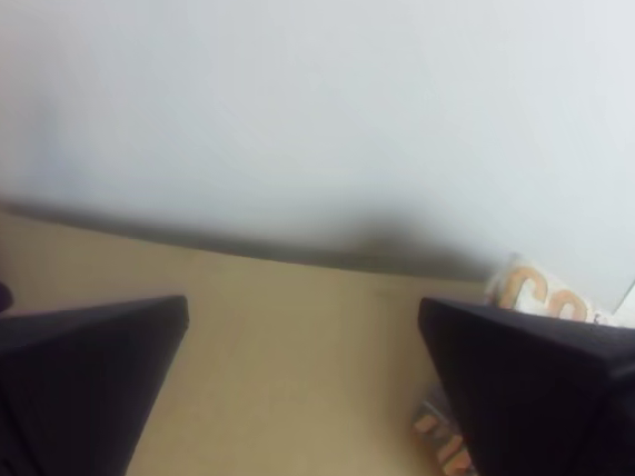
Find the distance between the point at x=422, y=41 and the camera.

0.446 metres

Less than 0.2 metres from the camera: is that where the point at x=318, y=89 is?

No

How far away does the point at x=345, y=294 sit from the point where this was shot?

0.518 metres

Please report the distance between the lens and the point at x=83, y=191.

0.710 metres

